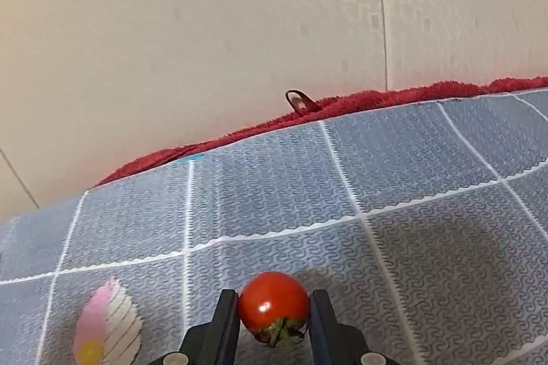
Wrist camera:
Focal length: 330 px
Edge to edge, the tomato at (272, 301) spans 0.029 m.
